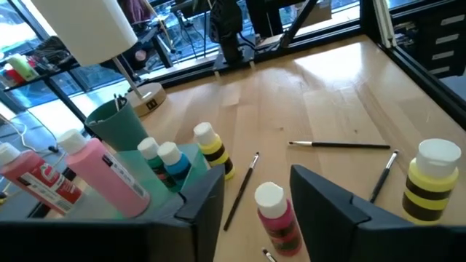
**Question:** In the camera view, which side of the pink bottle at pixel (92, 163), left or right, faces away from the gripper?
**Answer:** Left.

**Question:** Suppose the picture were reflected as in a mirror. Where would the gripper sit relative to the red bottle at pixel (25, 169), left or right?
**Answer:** Left.

